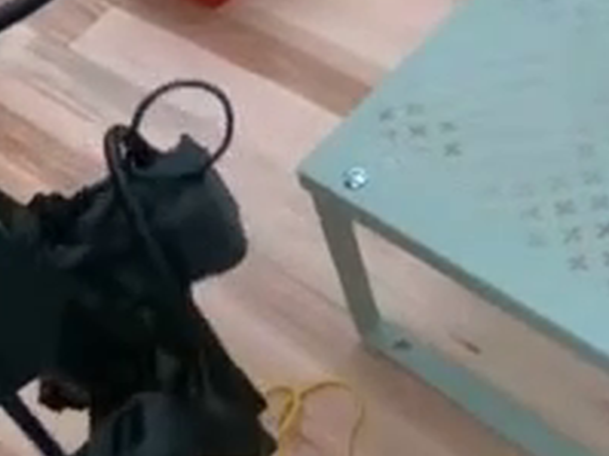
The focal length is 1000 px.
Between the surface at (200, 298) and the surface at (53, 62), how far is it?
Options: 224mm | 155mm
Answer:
224mm
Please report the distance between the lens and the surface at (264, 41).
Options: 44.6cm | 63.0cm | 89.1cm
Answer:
63.0cm
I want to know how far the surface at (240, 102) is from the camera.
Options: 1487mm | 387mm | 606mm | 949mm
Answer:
606mm
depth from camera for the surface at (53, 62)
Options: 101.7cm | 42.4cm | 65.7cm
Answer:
65.7cm
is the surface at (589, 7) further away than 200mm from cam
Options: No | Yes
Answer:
Yes
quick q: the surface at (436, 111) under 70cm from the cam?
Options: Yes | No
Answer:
Yes
